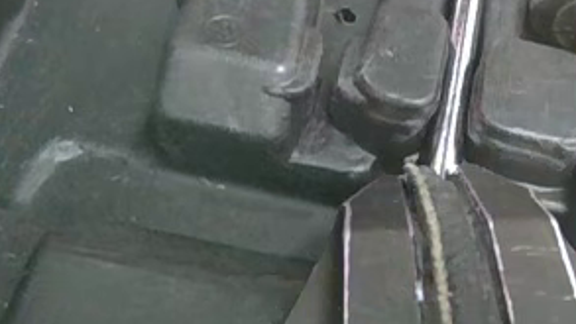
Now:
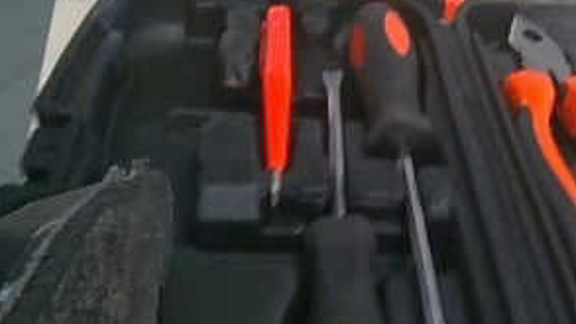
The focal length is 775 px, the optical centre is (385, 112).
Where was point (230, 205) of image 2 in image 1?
[227, 96]
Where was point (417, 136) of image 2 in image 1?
out of view
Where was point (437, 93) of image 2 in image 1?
out of view
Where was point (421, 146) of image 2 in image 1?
out of view
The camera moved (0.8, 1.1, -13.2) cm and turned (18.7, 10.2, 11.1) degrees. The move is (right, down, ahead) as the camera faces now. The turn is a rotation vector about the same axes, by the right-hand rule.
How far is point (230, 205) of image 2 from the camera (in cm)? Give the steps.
Same point in image 1: (227, 96)
Lens distortion: small
With the camera's turn undone = (227, 96) rotated by (-18.7, -10.2, -11.1) degrees = (88, 412)
Disparity in y = 412 - 205 = 207 px
Pixels from centre = 412 - 112 = 300 px
Depth = (focal length * move down - pixels from centre * move ahead) / disparity = (775 * 1.1 - 300 * (-13.2)) / 207 = (852.5 - (-3960)) / 207 = 4812.5 / 207 = 23.2 cm
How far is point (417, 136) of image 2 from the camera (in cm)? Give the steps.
Same point in image 1: out of view, so can't triangulate
Depth ≈ 26.4 cm
